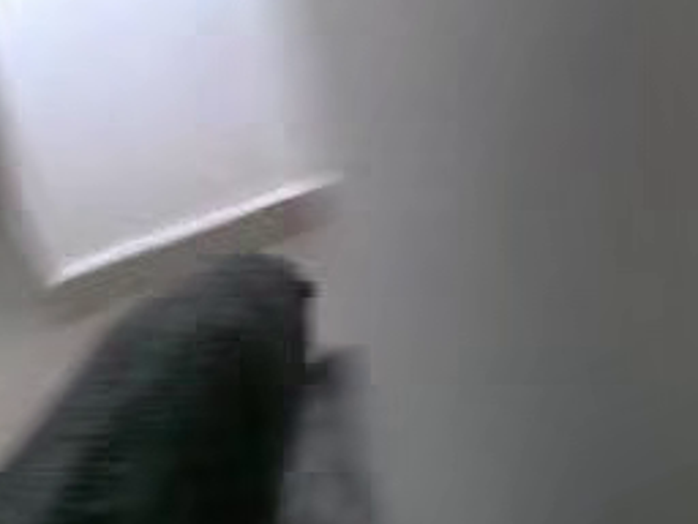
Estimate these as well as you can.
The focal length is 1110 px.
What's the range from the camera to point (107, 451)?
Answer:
68 mm from the camera.
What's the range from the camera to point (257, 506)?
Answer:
81 mm from the camera.
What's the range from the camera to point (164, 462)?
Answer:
69 mm from the camera.
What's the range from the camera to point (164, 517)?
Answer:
68 mm from the camera.
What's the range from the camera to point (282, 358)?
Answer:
86 mm from the camera.
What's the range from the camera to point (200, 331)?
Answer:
79 mm from the camera.
